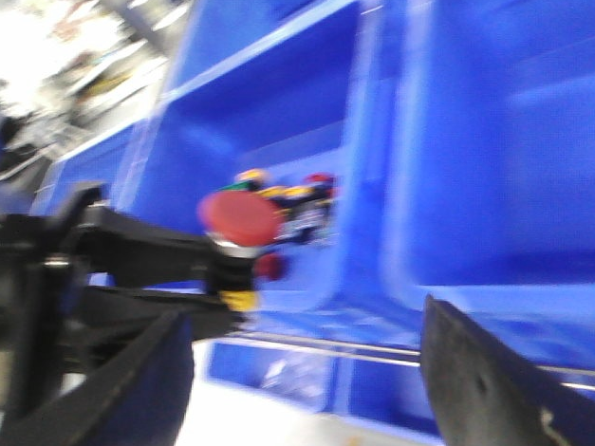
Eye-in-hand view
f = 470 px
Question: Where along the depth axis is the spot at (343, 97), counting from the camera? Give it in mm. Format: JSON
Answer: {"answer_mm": 614}

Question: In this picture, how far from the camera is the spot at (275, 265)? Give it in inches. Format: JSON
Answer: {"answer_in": 24.5}

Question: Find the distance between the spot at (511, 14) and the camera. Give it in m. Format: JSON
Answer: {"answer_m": 0.436}

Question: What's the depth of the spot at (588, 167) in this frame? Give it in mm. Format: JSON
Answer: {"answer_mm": 409}

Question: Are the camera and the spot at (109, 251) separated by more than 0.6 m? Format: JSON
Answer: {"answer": false}

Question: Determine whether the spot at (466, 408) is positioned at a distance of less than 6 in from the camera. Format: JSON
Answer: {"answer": true}

